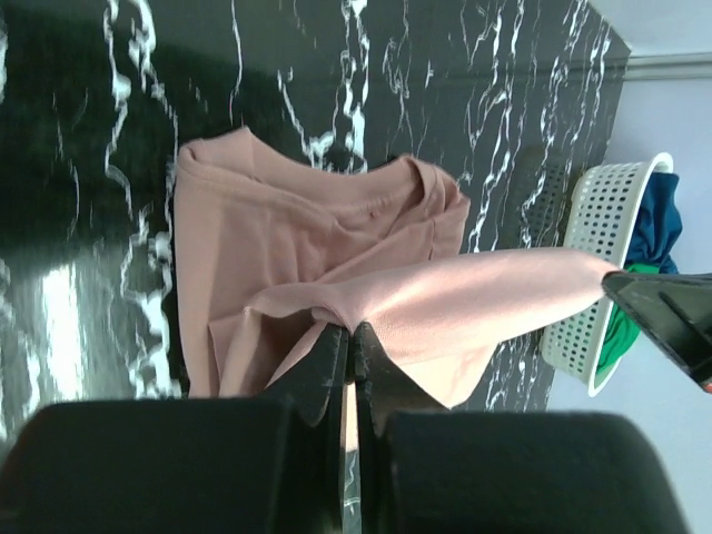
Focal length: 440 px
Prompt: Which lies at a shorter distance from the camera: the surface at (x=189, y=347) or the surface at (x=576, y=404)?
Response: The surface at (x=189, y=347).

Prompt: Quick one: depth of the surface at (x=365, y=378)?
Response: 89 millimetres.

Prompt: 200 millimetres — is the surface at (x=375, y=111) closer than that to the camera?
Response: Nope.

